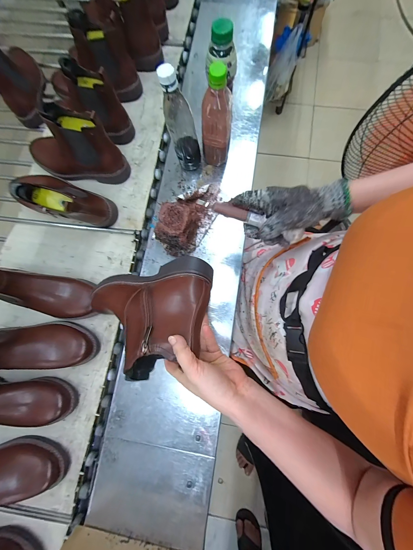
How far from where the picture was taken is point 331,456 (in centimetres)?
25.2

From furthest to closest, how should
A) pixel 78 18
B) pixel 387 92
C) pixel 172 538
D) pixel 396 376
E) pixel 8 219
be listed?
pixel 8 219, pixel 78 18, pixel 172 538, pixel 387 92, pixel 396 376

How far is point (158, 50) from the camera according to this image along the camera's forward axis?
0.634m

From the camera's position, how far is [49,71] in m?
0.682

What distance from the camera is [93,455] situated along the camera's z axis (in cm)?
47.2

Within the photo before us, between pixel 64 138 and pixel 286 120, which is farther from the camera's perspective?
pixel 286 120

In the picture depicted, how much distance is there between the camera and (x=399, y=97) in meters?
0.352

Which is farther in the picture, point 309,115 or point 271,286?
point 309,115

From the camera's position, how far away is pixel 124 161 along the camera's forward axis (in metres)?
0.559

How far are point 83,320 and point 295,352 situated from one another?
469mm

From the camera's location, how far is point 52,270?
1.792 feet

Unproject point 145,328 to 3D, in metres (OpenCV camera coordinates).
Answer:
(-0.088, 0.078, 0.319)

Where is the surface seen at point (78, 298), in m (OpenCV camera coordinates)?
(-0.290, 0.052, 0.498)

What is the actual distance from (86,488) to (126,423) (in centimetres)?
16.5

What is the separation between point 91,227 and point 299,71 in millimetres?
1642

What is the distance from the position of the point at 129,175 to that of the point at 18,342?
46.4cm

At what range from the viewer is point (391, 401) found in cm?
15.9

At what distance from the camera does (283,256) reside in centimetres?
41.0

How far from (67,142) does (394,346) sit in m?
0.661

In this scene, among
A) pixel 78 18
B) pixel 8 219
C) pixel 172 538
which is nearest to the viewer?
pixel 172 538

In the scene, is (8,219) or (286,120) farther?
(286,120)

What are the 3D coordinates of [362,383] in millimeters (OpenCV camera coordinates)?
(123, 86, 174)

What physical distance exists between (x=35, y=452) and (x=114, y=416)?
0.179 meters
